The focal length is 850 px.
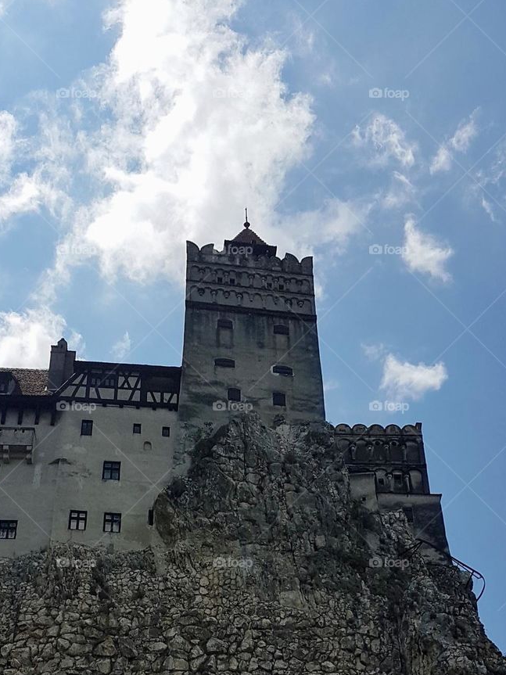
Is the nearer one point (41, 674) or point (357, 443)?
point (41, 674)

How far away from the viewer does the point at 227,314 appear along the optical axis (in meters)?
57.1

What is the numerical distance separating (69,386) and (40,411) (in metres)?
2.52

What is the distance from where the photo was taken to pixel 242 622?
43188 mm

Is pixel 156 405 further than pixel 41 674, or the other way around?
pixel 156 405

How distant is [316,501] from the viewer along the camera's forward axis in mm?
48827

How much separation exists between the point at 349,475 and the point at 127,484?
13.5 meters

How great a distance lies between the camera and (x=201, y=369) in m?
53.9

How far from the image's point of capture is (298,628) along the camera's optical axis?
4352cm

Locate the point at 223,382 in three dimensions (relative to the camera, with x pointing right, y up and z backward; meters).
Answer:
(-1.89, -2.90, -53.60)

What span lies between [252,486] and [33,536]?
12.5m

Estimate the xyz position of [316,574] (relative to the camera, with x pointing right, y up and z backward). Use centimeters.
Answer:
(342, -1285, -4575)

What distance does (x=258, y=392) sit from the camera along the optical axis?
53673 mm

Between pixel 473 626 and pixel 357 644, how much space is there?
20.9 feet

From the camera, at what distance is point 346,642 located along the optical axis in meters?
43.6

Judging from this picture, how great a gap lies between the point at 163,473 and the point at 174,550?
5180mm

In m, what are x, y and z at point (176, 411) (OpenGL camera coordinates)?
(-4.72, -4.60, -51.93)

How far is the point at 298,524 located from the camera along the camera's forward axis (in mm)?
47594

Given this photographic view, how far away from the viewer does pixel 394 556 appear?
1882 inches

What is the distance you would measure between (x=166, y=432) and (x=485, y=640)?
69.2ft

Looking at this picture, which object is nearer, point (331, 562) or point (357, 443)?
point (331, 562)
